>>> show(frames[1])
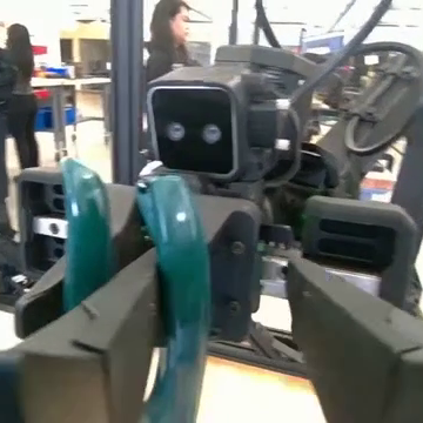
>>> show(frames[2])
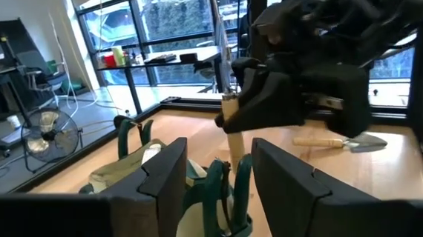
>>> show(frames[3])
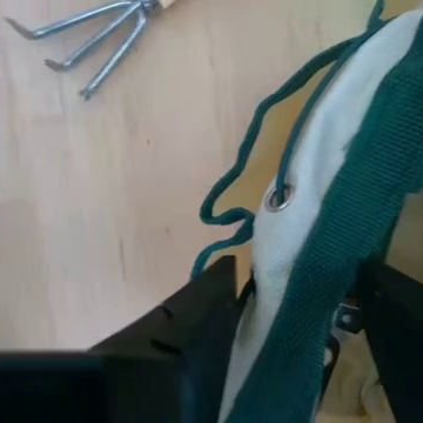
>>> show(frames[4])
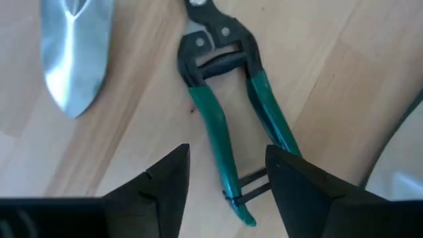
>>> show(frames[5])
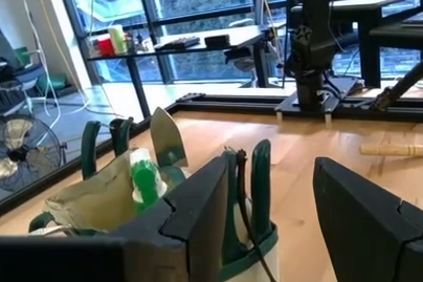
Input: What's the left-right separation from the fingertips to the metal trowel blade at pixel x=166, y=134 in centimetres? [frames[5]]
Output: Left by 8.2cm.
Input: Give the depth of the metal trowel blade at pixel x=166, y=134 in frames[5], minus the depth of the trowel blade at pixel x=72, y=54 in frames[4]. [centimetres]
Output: 23.4cm.
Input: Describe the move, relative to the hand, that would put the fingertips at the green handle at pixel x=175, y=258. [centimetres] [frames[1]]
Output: Left by 1.5cm / up by 0.9cm / back by 0.8cm.
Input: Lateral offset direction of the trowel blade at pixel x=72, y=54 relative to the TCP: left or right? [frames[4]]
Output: Left.
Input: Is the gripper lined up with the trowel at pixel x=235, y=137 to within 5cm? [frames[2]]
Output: No.
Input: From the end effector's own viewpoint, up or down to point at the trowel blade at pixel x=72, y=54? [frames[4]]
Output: Up.
